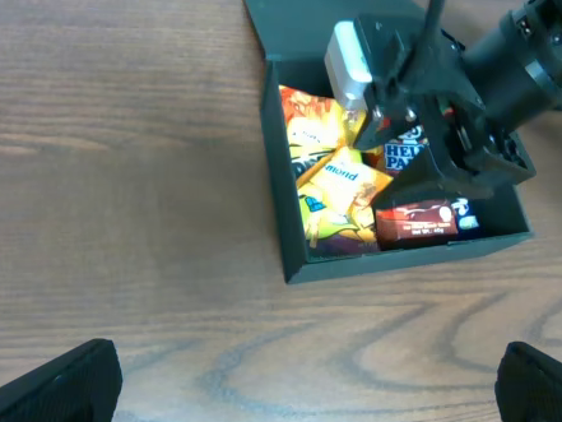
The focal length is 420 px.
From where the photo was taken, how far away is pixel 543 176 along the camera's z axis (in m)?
0.446

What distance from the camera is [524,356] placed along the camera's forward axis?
81mm

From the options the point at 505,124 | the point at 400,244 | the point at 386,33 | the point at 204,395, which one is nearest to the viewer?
the point at 386,33

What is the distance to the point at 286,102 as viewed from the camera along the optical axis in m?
0.355

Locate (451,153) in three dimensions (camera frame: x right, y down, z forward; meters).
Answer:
(0.097, -0.033, 0.230)

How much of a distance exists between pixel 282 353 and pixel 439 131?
0.222m

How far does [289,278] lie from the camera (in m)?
0.354

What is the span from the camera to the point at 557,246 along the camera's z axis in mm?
419

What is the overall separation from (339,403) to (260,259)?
5.50 inches

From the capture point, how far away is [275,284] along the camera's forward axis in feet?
1.210

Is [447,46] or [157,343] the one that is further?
[157,343]

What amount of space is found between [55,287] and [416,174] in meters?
0.296

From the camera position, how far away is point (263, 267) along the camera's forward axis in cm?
37.3

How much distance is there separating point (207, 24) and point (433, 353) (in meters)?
0.408

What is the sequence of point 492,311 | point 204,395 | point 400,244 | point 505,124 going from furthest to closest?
point 492,311 > point 400,244 > point 204,395 > point 505,124

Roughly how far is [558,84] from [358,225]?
0.190 metres

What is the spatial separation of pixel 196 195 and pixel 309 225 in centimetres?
10.9

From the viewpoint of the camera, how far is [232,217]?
1.265ft

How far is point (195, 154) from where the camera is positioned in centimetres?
40.2

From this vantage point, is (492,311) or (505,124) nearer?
(505,124)

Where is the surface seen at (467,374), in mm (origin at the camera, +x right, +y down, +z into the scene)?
(169, 148, 362)

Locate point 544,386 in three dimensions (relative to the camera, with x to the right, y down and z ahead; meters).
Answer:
(0.049, 0.033, 0.073)

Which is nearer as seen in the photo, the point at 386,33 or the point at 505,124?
the point at 386,33
